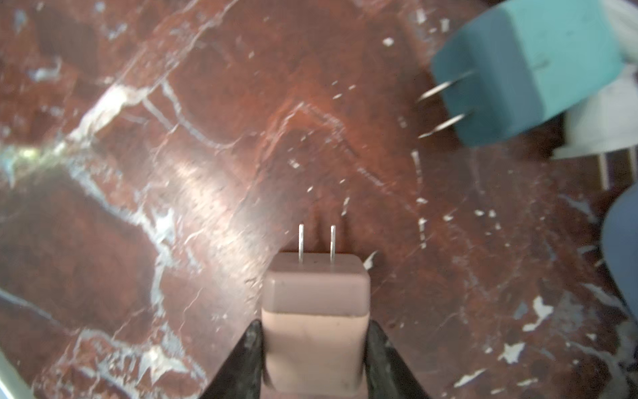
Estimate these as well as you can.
Check whether pixel (56,303) lies at a greater depth than the pale pink plug @ (316,297). Yes or no? -> yes
From this vantage point, how far off is pixel (109,341)? Tell me briefly. -> 4.4 in, roughly.
How far away from the viewer does pixel (288,181) sit? Tell me briefly. -> It's 4.2 in away.
Guess how far pixel (139,304) is from the lens. Tell me briefly. -> Estimated at 4.3 in.
From the pale pink plug @ (316,297), how far is pixel (171,336)? Tell me briefly. -> Just about 3.3 in.
What is the distance between the camera and pixel (171,336)? Tell me briefly. -> Roughly 4.4 in.
How far is pixel (548,283) from me, looking through this camera? Tell me briefly. -> Roughly 4.5 in.
Give me the range from the camera to pixel (248,133). Tell me briefly. -> That's 4.2 in.
